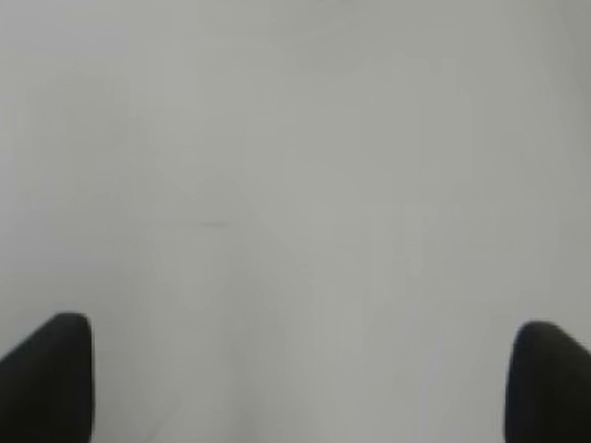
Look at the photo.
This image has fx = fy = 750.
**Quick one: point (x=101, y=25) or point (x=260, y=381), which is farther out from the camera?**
point (x=101, y=25)

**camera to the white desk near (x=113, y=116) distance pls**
45.1cm

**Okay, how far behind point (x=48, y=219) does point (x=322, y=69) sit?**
7.8cm

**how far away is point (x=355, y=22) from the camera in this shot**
51.5cm

